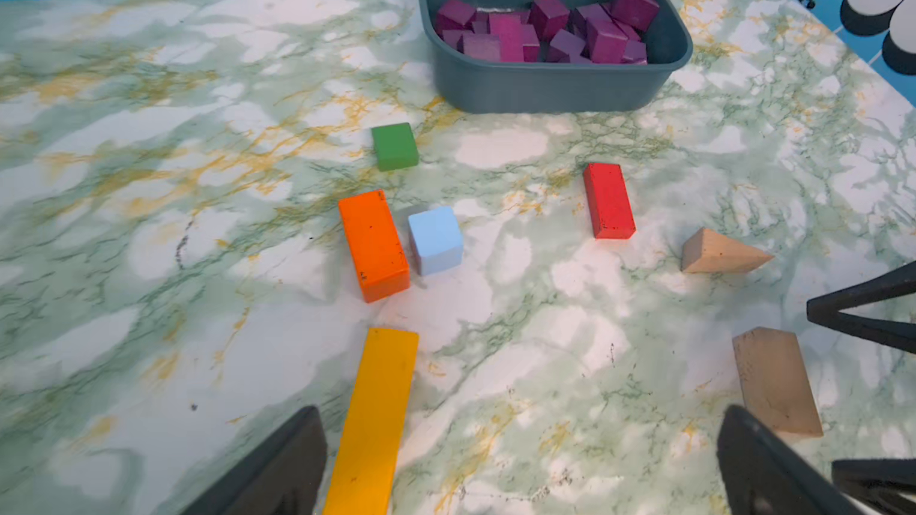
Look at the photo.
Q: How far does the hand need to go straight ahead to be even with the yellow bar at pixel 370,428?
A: around 77 millimeters
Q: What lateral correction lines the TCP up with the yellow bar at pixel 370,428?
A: left by 76 millimeters
